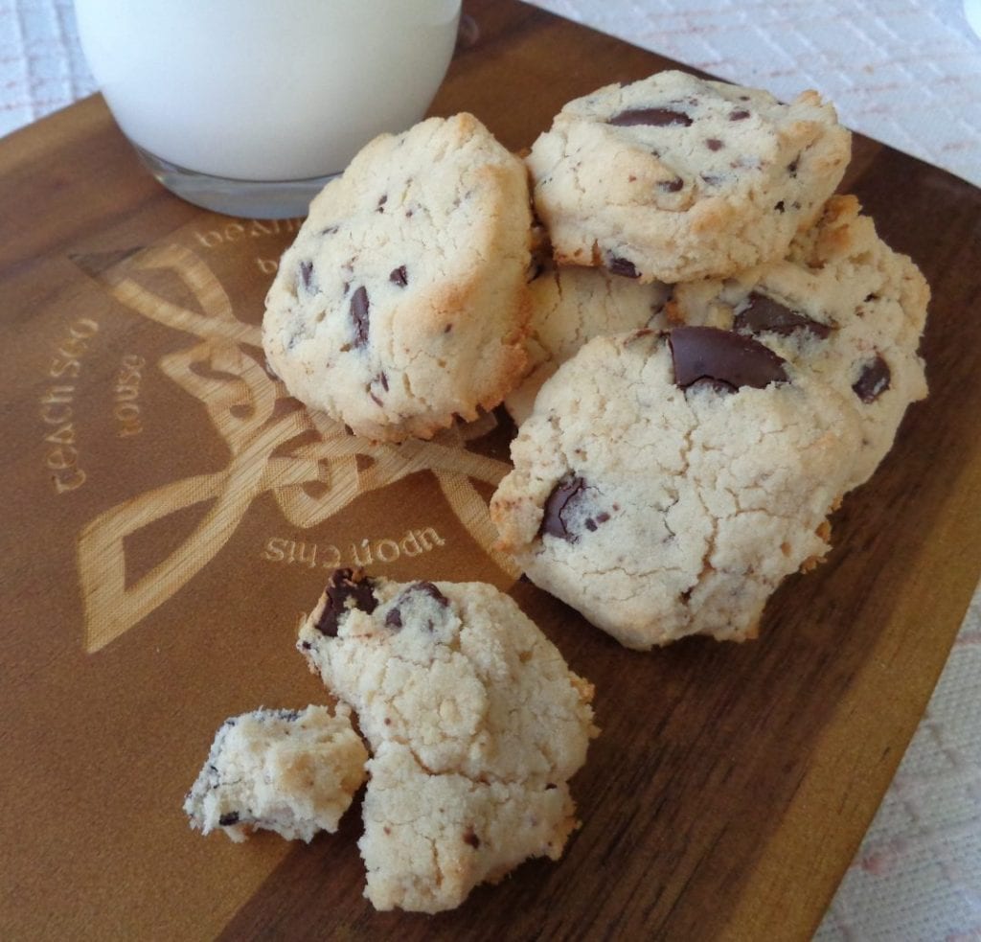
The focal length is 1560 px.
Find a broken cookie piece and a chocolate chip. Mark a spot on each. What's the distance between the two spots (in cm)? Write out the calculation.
Broken cookie piece: at (450, 732), depth ~ 24.2 cm
Chocolate chip: at (722, 358), depth ~ 26.0 cm
Difference in the image plane ~ 7.4 cm
Depth difference = 26.0 - 24.2 = 1.8 cm
Straight-line distance = sqrt(difference in the image plane**2 + depth difference**2) = sqrt(7.4**2 + 1.8**2) = 7.6 cm
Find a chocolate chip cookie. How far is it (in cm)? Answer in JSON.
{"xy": [676, 483], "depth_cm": 26.0}
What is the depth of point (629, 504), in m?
0.26
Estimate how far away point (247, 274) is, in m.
0.33
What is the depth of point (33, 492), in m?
0.29
